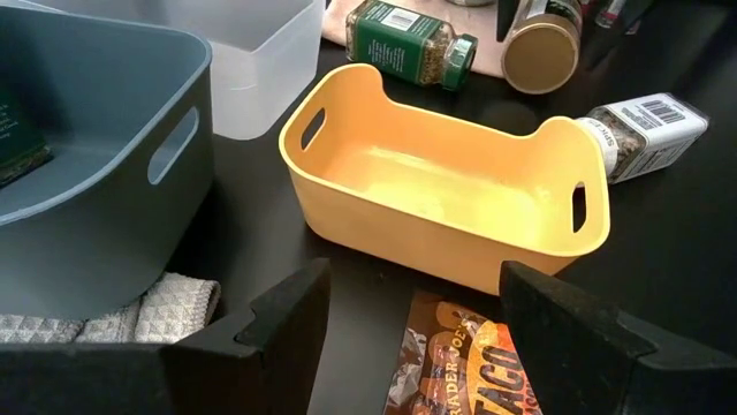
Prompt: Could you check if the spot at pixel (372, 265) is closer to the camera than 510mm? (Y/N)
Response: Y.

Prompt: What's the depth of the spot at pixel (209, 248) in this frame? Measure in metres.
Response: About 0.206m.

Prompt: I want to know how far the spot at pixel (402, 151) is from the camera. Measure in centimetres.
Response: Roughly 25.4cm from the viewpoint.

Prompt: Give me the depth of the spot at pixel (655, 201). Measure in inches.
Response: 10.3in, roughly.

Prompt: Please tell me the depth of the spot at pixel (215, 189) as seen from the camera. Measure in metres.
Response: 0.232m.

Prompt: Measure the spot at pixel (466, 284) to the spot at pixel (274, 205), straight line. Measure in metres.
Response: About 0.122m.

